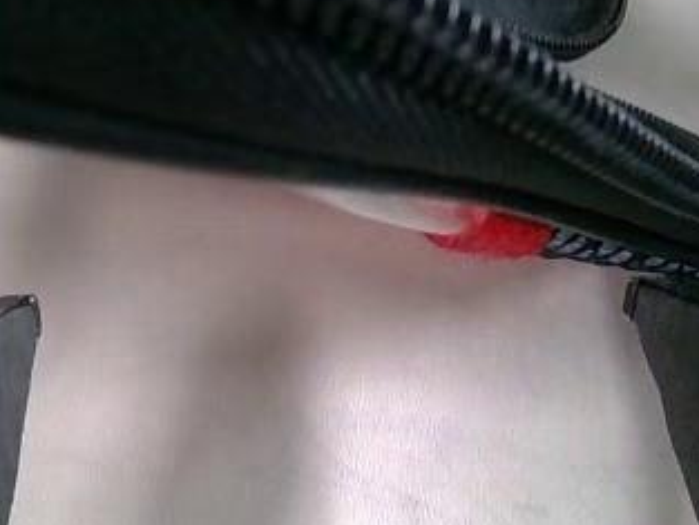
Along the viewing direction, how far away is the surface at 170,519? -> Roughly 0.144 m.
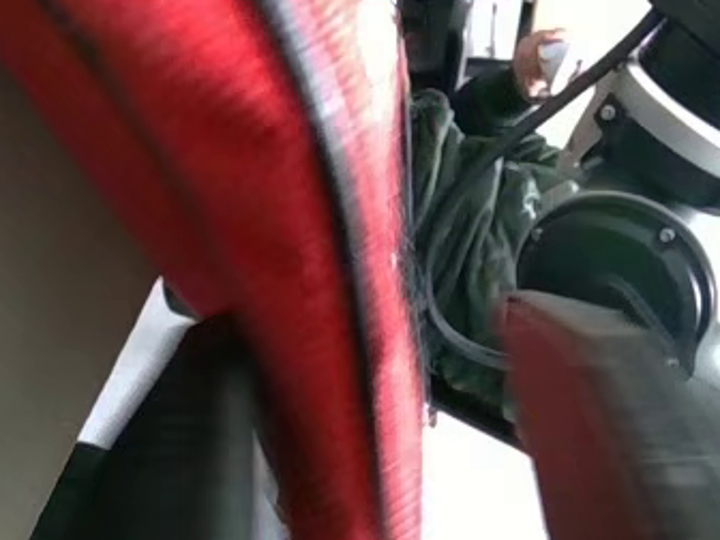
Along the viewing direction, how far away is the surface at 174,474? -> Roughly 0.066 m.
